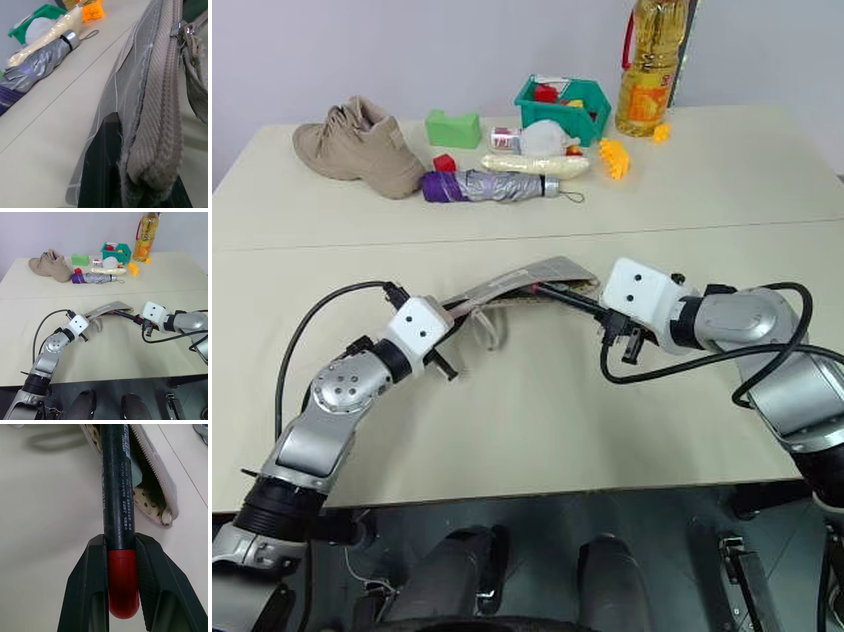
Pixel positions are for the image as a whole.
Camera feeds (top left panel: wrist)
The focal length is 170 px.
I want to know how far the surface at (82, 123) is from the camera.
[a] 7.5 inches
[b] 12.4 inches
a
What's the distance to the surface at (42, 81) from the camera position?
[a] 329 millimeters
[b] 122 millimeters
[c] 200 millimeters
a
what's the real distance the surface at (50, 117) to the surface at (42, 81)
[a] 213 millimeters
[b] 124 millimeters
b
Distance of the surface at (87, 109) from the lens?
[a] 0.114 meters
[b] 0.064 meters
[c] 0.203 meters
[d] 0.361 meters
c
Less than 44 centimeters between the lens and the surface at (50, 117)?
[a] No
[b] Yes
b
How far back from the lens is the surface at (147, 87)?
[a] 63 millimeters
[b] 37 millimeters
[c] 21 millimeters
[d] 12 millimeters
a
